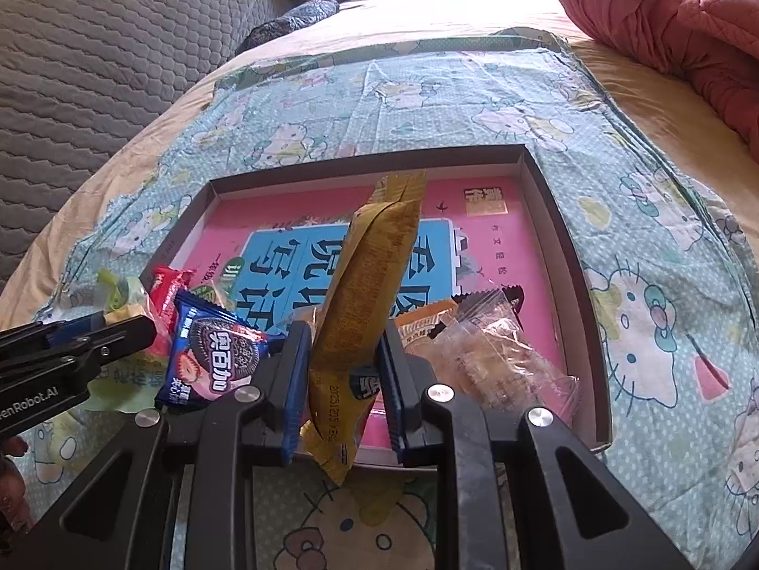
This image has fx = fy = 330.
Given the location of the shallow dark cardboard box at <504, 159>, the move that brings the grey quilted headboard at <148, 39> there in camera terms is 67 centimetres right, 50 centimetres down and 43 centimetres back.
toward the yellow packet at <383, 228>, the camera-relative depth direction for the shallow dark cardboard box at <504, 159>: closer
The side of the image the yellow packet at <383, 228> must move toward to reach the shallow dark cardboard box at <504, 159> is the right.
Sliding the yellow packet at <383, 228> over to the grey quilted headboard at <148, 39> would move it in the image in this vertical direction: up.
